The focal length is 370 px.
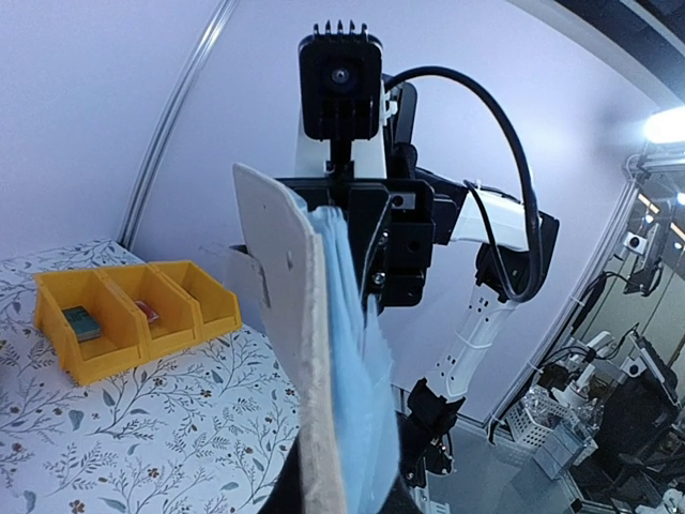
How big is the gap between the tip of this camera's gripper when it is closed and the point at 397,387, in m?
0.77

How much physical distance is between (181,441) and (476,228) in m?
0.43

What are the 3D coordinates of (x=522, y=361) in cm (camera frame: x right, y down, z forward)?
(43.2, 25.8, 75.8)

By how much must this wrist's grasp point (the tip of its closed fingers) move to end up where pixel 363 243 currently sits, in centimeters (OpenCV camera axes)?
(0.9, -5.5, 5.3)

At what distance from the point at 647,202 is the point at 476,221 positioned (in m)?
0.64

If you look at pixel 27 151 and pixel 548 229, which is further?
pixel 27 151

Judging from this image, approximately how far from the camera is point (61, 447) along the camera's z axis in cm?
27.9

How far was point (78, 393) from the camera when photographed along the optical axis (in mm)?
359

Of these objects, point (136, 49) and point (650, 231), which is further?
point (650, 231)

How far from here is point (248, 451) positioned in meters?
0.43

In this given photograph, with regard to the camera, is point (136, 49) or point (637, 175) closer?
point (136, 49)

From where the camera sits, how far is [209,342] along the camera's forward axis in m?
0.63

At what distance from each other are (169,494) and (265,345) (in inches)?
16.58

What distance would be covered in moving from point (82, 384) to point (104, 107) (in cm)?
51.1

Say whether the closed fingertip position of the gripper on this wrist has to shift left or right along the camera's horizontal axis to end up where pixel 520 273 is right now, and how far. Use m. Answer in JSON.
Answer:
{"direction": "right", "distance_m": 0.241}

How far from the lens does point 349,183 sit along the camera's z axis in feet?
0.57

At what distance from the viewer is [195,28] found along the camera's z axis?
0.68 m

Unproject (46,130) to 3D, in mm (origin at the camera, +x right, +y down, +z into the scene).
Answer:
(-498, -207, 459)

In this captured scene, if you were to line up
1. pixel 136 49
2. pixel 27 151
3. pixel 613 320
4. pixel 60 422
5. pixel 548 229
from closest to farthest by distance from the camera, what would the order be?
1. pixel 60 422
2. pixel 548 229
3. pixel 27 151
4. pixel 136 49
5. pixel 613 320

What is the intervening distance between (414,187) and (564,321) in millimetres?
724

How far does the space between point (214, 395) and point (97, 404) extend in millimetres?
184

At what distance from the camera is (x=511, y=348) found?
758 mm

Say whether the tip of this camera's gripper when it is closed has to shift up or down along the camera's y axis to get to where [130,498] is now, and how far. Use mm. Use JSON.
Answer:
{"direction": "down", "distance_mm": 206}

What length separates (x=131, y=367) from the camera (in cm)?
43.3

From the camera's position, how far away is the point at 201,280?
2.312 ft

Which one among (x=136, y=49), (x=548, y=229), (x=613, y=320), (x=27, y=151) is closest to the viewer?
(x=548, y=229)

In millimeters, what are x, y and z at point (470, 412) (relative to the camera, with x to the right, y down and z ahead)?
(322, 394, 796)
